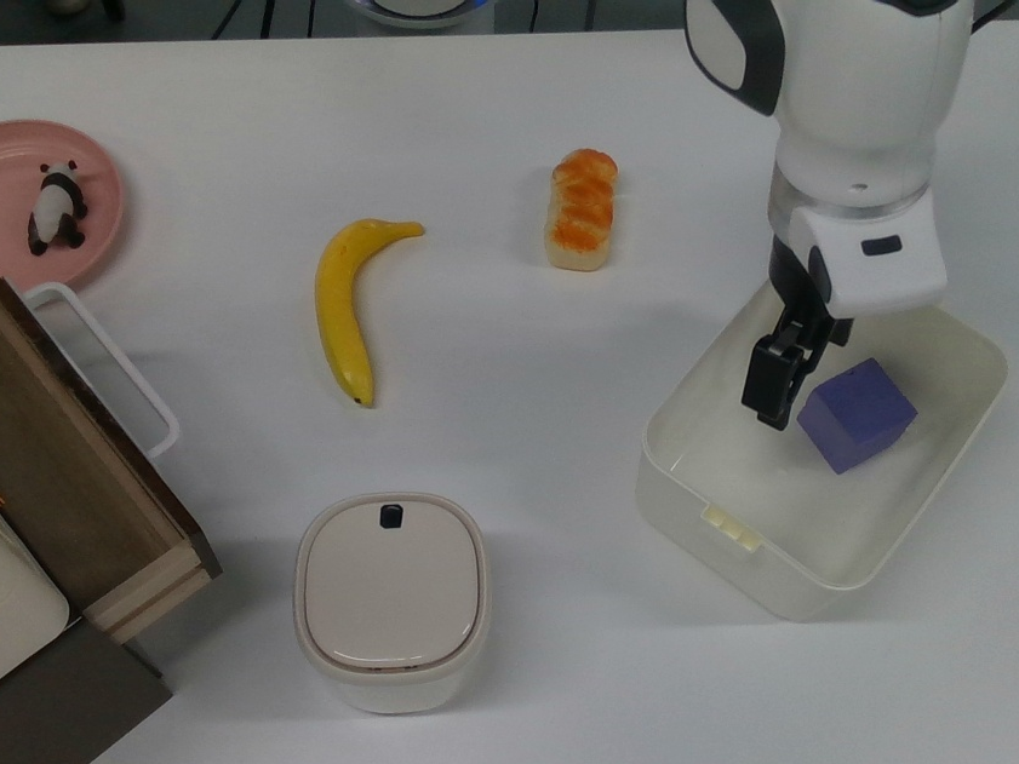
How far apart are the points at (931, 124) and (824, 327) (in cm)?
18.0
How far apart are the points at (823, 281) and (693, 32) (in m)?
0.165
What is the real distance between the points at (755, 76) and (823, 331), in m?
0.193
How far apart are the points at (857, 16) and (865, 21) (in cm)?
0.5
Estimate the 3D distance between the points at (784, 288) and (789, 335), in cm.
3.1
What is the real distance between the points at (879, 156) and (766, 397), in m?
0.201
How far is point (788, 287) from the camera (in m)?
0.685
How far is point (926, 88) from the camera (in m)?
0.537
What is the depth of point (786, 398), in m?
0.737
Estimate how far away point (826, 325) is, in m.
0.715
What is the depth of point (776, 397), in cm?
71.5
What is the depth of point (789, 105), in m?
0.584
